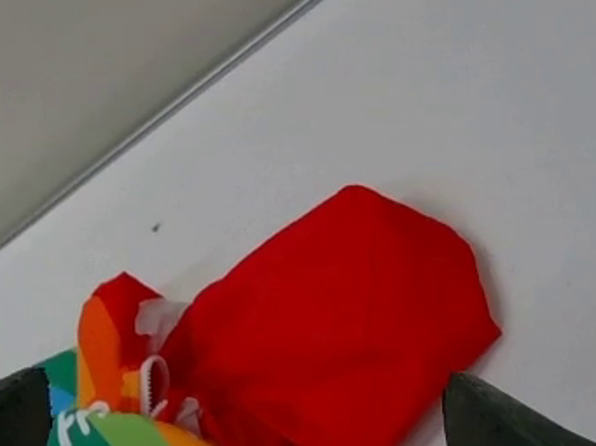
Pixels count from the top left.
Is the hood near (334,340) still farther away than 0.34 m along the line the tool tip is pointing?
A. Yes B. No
B
